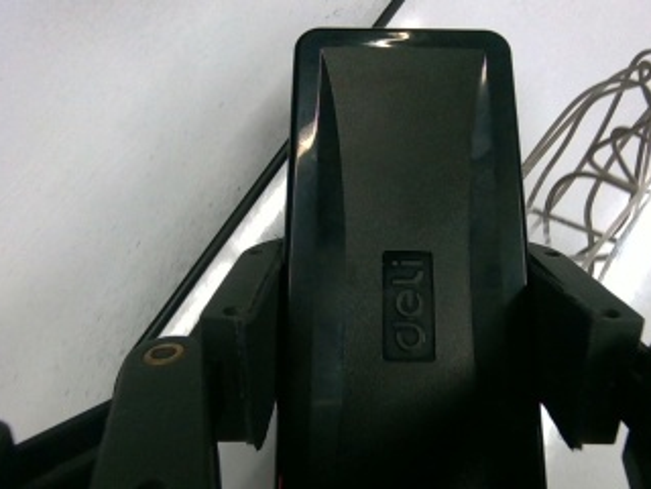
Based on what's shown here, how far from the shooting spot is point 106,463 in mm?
47

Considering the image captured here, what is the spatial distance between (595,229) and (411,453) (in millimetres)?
83

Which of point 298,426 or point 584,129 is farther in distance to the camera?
point 584,129

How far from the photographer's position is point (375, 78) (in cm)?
8.4

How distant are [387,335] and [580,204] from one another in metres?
0.077

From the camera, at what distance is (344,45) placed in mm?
86

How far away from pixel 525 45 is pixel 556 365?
102mm

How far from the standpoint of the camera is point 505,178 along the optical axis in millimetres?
80

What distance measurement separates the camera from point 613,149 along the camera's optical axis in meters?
0.119

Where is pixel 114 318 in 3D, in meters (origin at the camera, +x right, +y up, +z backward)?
(-0.056, -0.020, -0.122)

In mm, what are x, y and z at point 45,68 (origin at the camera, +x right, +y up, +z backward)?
(-85, 54, -142)

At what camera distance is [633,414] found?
0.058 m

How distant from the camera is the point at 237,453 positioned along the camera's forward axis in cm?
10.2

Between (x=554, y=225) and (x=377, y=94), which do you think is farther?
(x=554, y=225)

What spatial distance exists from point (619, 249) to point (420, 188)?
0.233 ft

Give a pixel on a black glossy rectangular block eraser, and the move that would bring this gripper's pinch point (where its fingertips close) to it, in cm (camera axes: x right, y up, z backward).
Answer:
[401,204], offset (-0.5, 1.5, 3.3)

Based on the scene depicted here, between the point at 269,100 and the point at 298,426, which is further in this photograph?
the point at 269,100

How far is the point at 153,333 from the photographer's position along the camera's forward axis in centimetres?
11.9
